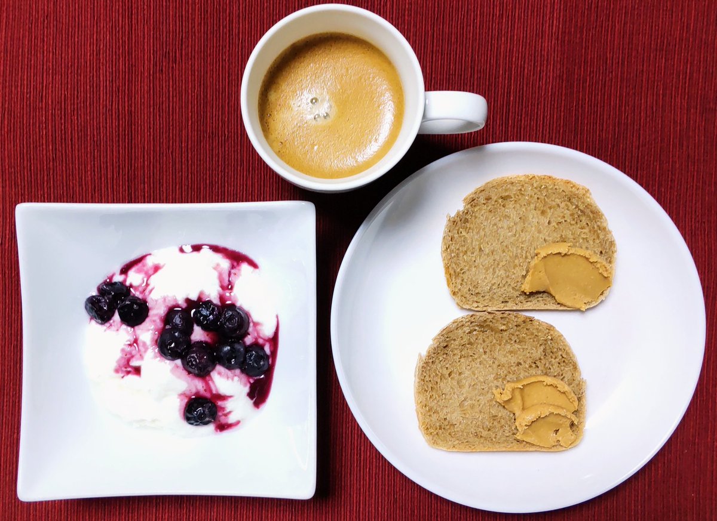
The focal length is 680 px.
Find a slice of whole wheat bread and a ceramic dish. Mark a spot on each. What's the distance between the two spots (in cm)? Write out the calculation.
Slice of whole wheat bread: at (515, 239), depth ≈ 37.5 cm
Ceramic dish: at (601, 337), depth ≈ 38.2 cm
Gap across the image ≈ 7.3 cm
Depth gap = 38.2 - 37.5 = 0.7 cm
Distance = √(gap across the image² + depth gap²) = √(7.3² + 0.7²) = 7.3 cm
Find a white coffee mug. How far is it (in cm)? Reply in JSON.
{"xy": [409, 74], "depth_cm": 32.3}
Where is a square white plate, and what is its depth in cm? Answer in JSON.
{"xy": [147, 453], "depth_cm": 36.8}
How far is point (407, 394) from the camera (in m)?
0.38
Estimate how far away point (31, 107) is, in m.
0.38
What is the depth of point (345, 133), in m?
0.33
